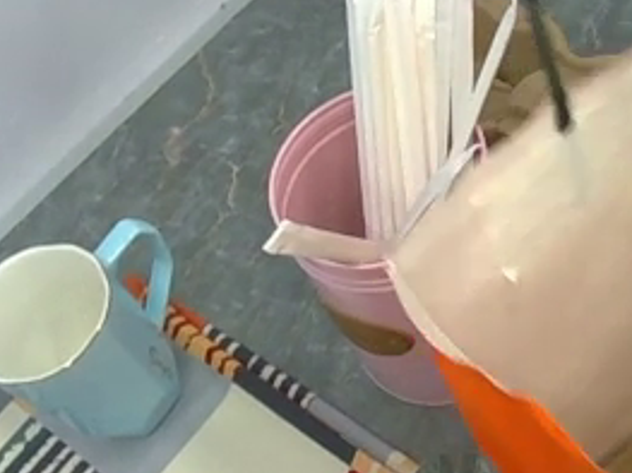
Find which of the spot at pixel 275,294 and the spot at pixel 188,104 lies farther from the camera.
spot at pixel 188,104
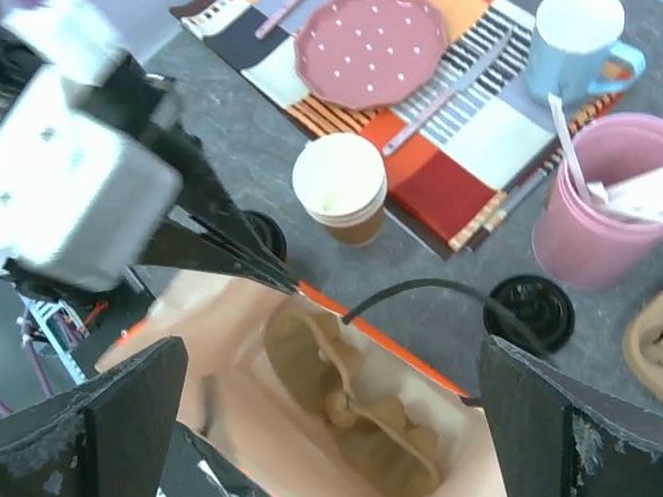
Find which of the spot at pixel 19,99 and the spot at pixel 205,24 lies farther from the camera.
spot at pixel 205,24
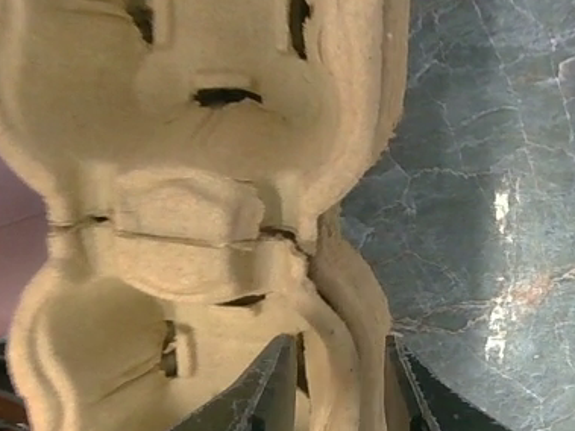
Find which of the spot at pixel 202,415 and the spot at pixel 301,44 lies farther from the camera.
spot at pixel 301,44
